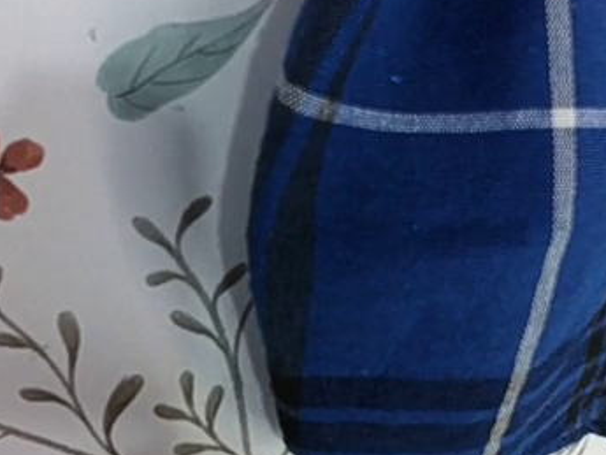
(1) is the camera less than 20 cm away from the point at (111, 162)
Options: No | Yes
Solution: Yes
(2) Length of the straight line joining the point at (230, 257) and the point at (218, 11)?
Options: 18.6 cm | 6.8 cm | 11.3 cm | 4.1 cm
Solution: 4.1 cm
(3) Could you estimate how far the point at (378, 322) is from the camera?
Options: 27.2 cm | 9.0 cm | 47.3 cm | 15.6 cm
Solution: 9.0 cm
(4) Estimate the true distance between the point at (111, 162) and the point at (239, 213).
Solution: 2.3 cm
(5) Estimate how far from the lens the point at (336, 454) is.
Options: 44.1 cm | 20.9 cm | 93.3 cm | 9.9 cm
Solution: 9.9 cm
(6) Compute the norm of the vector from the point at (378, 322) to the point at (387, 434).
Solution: 2.2 cm
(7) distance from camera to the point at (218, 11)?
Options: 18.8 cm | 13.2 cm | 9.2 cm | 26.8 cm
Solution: 9.2 cm
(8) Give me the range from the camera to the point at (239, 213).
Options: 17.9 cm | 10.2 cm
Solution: 10.2 cm
